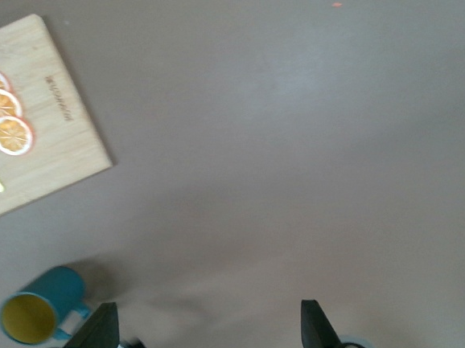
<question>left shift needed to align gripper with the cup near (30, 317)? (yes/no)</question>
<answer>Yes</answer>
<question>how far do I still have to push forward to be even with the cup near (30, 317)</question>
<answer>Something like 29.3 cm.</answer>
